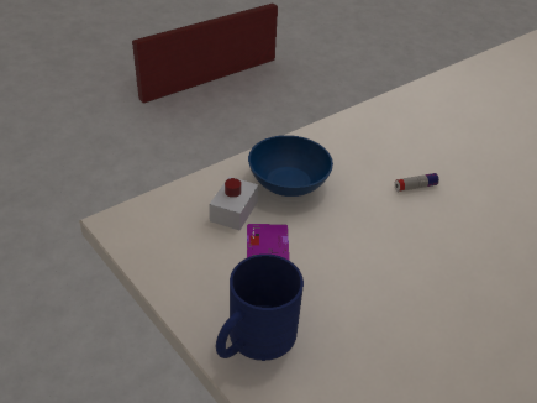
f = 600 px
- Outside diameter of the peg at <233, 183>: 0.022 metres
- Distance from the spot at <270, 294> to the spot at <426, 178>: 0.324 metres
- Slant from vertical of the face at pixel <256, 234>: 90°
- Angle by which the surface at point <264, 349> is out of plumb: 0°
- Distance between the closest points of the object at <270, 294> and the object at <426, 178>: 0.276 metres
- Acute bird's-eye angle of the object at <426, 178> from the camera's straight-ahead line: 70°
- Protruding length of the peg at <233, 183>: 0.015 metres
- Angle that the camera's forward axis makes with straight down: 48°
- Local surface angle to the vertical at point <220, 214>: 1°
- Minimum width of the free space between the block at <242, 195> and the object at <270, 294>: 0.126 metres
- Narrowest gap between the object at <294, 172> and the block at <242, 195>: 0.005 metres
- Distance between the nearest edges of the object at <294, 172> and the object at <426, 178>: 0.099 metres
